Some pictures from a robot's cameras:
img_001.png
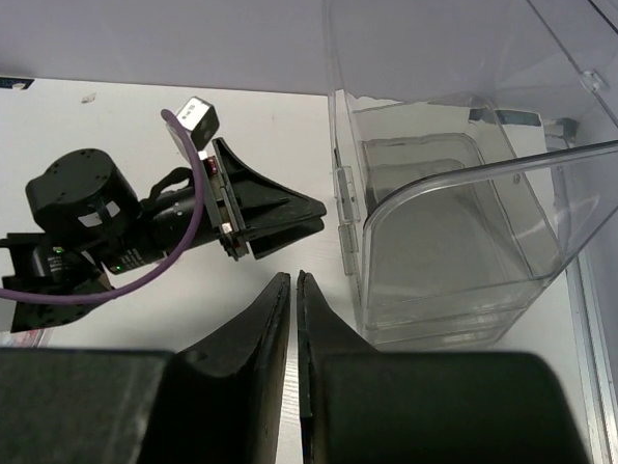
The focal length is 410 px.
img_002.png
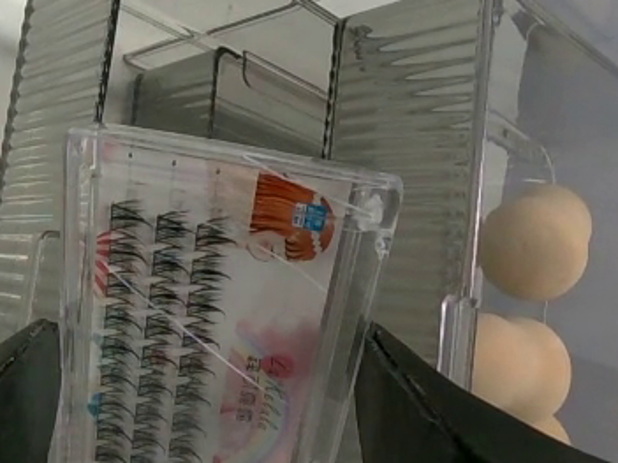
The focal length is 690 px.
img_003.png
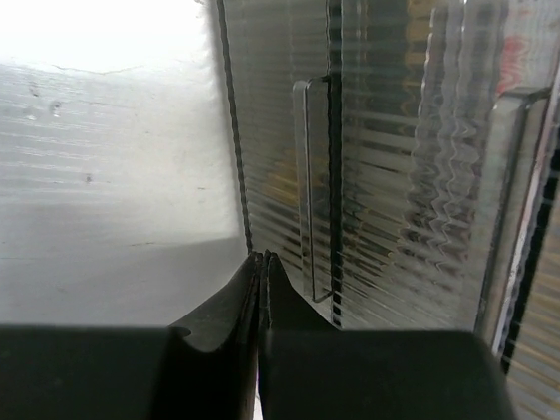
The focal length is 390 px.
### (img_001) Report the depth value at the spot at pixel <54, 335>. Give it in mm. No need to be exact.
Around 526mm.

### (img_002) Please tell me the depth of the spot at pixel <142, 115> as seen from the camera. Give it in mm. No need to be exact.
About 278mm from the camera.

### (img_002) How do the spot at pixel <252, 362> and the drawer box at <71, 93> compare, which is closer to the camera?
The spot at pixel <252, 362>, I think.

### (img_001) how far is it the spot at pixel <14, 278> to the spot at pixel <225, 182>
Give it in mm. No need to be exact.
roughly 187mm

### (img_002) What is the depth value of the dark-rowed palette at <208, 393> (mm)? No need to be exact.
147mm.

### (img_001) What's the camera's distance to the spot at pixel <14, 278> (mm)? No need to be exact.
The spot at pixel <14, 278> sits about 325mm away.

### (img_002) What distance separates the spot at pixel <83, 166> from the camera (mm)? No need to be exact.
I'd say 133mm.

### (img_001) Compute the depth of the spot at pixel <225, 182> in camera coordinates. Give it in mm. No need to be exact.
The spot at pixel <225, 182> sits about 367mm away.

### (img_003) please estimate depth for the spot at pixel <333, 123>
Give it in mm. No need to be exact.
Roughly 102mm from the viewpoint.

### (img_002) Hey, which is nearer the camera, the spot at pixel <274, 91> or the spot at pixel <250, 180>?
Pretty sure it's the spot at pixel <250, 180>.

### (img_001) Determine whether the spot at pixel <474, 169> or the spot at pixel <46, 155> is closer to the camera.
Should be the spot at pixel <474, 169>.

